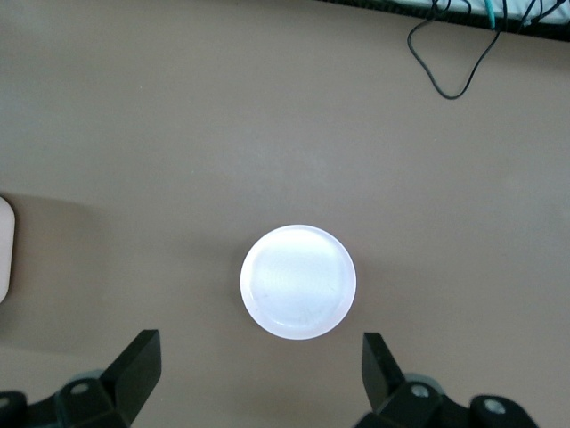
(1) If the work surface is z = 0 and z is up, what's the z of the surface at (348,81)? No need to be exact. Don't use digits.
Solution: Zero millimetres
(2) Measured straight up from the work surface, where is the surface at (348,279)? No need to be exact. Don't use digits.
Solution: Sixteen millimetres
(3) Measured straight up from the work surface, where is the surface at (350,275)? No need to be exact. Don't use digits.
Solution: Eighteen millimetres
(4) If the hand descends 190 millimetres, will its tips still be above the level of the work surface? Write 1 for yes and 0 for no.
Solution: 1
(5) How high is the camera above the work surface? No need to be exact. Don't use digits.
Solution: Five hundred sixty-four millimetres
